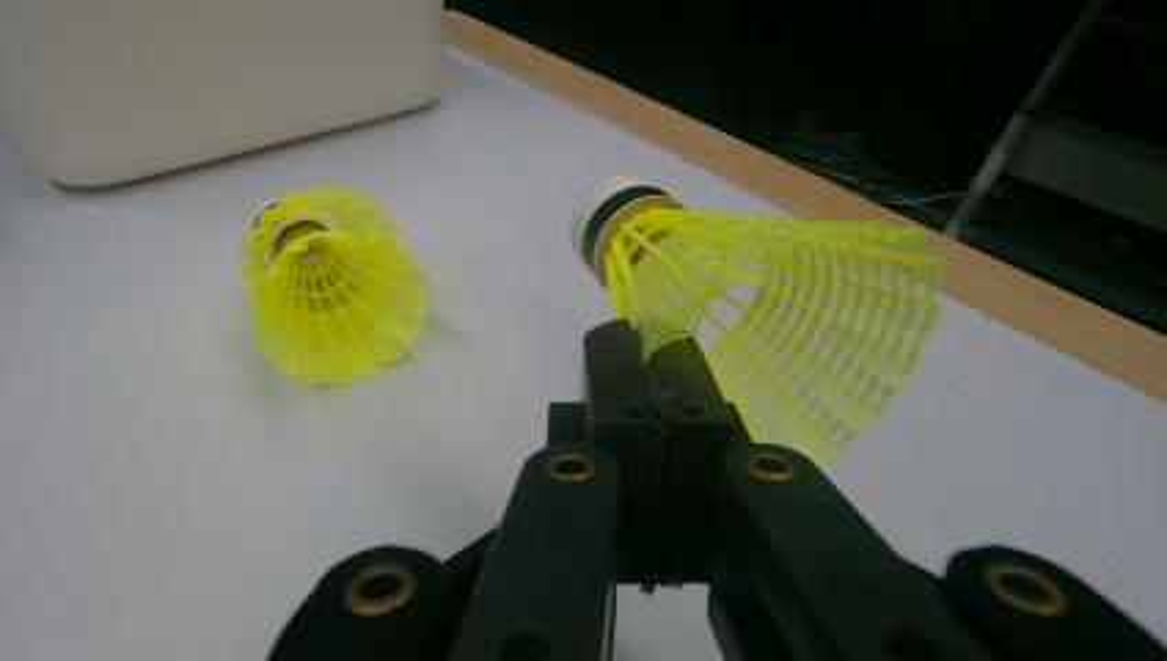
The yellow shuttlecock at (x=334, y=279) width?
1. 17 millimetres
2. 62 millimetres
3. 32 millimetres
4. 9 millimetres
2. 62 millimetres
